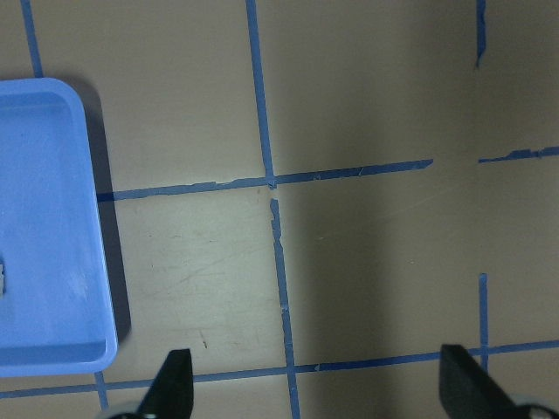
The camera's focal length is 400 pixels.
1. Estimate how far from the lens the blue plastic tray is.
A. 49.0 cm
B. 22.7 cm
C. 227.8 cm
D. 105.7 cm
A. 49.0 cm
